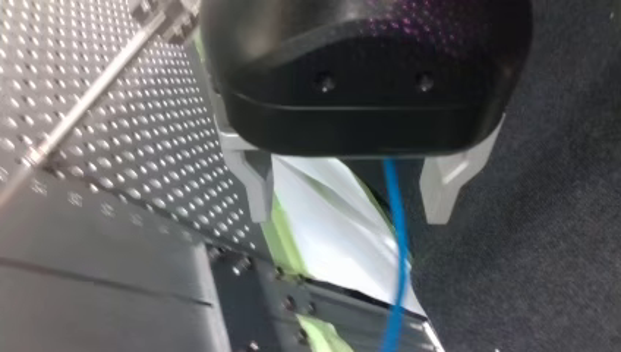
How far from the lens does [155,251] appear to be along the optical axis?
0.28 meters

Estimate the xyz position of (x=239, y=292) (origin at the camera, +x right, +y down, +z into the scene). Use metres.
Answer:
(-0.053, 0.071, 0.309)

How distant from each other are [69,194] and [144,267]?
5.9 centimetres

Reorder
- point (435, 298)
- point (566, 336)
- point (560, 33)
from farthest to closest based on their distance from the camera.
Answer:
point (560, 33) > point (435, 298) > point (566, 336)

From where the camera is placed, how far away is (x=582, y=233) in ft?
1.85

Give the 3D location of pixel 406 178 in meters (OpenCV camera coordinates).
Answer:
(0.187, -0.024, 0.917)

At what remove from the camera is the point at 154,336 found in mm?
232

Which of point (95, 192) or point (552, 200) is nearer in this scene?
point (95, 192)

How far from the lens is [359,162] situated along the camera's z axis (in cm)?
93.1

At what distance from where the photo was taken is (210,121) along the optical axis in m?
0.49

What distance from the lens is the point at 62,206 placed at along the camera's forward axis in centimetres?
24.4

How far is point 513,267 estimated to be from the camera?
23.64 inches

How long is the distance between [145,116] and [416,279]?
1.582 feet

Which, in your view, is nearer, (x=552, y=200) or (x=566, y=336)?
(x=566, y=336)

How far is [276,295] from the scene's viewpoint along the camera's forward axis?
1.145 ft

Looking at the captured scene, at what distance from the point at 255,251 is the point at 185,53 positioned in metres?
0.33

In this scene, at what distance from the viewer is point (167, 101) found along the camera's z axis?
44.0 centimetres

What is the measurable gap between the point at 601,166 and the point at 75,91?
0.60 m

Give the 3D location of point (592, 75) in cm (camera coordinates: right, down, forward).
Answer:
(41.6, -17.2, 67.0)

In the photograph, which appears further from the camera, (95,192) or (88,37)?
(88,37)

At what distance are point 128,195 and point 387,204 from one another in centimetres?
70.6

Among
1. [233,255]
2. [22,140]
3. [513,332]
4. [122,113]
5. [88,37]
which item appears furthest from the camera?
[513,332]
